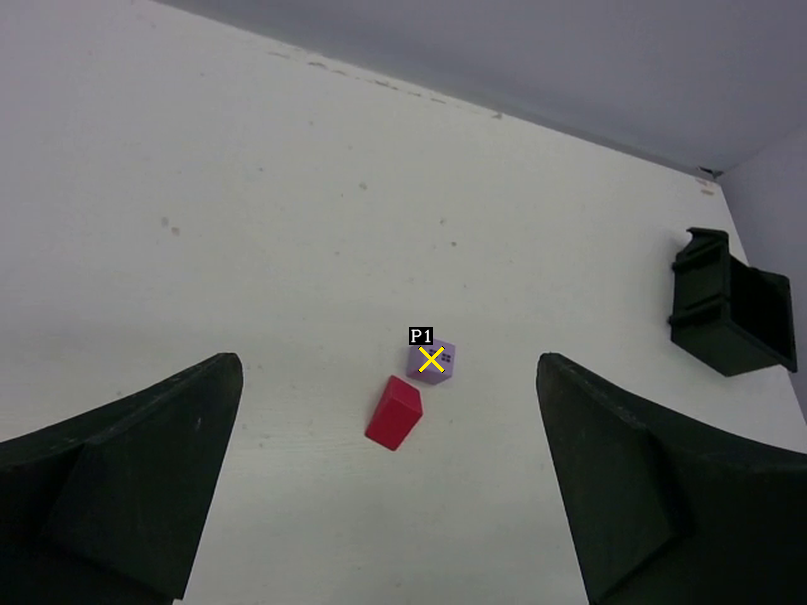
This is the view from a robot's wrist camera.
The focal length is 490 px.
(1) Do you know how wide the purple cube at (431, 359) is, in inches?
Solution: The width of the purple cube at (431, 359) is 1.5 in.
